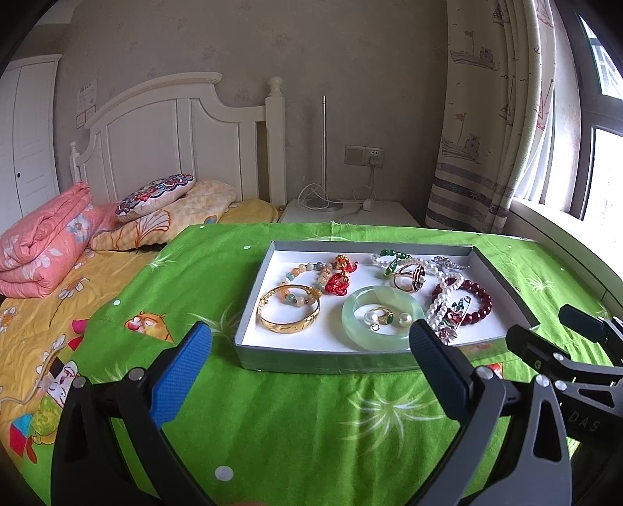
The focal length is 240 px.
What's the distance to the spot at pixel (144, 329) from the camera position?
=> 7.8 in
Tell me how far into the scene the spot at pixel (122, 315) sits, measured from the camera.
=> 8.2 in
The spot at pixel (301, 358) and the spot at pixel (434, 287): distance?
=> 7.4 in
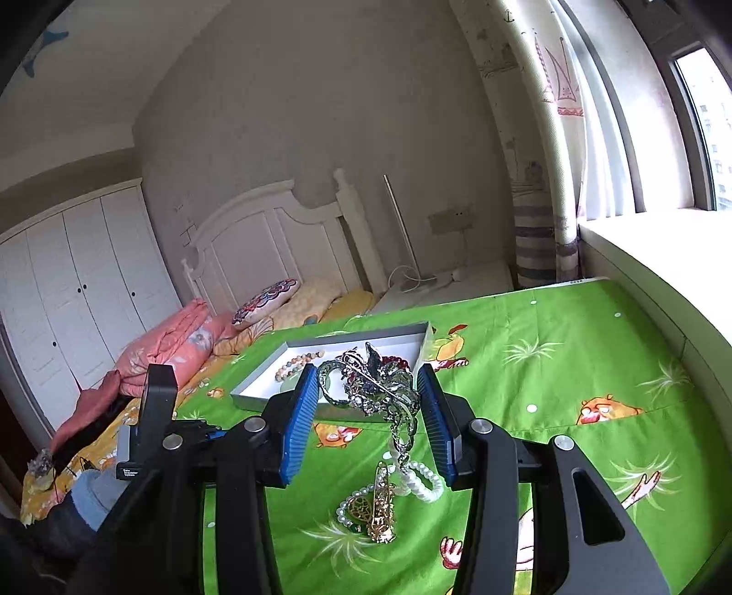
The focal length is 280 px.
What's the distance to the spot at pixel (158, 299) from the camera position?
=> 77.1 in
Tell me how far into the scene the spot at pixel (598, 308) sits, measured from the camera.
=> 12.0 in
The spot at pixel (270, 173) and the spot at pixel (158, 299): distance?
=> 62.9 in
